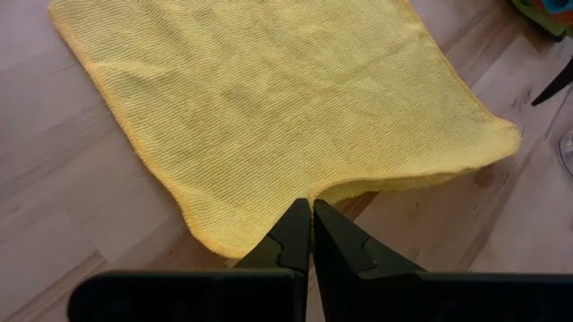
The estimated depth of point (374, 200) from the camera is 0.23 m.
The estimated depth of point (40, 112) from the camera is 0.18 m.
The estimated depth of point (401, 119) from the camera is 0.26 m.
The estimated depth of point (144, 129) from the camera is 0.19 m.
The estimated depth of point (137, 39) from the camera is 0.21 m.
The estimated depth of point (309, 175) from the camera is 0.22 m.
